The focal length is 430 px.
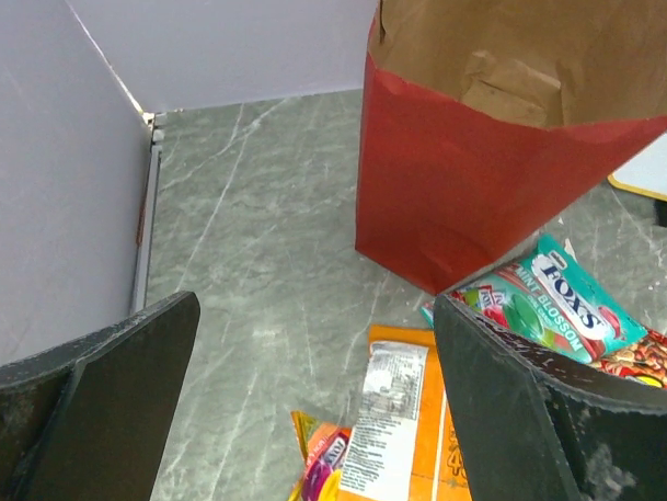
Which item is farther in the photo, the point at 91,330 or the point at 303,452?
the point at 91,330

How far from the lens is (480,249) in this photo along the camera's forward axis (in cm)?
39.2

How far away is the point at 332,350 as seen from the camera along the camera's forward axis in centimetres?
46.6

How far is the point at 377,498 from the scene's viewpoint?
1.192 feet

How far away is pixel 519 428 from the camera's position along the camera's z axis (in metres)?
0.078

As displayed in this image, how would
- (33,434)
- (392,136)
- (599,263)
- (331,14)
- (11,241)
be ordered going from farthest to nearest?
(331,14)
(599,263)
(11,241)
(392,136)
(33,434)

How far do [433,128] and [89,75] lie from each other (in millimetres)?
434

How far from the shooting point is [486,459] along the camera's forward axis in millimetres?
94

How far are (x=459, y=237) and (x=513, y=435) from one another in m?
0.317

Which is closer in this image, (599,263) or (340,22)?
(599,263)

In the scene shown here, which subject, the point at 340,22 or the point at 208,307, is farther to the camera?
the point at 340,22

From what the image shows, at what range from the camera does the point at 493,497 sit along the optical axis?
9.0 centimetres

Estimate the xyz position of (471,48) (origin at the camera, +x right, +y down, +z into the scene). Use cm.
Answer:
(17.6, -25.8, 54.6)

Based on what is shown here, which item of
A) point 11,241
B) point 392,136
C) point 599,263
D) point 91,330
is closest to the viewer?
point 392,136

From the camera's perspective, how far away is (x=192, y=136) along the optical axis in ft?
1.993

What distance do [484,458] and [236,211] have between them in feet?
1.610

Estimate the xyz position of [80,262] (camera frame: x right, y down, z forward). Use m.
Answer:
(-0.264, 0.013, 0.442)

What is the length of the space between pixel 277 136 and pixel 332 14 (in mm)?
168

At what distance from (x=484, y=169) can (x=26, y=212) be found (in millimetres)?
386

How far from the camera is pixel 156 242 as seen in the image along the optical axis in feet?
1.765

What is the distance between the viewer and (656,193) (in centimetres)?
48.6

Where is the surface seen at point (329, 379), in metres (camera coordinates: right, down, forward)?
(-0.005, 0.137, 0.453)

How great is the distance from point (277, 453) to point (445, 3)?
0.489m
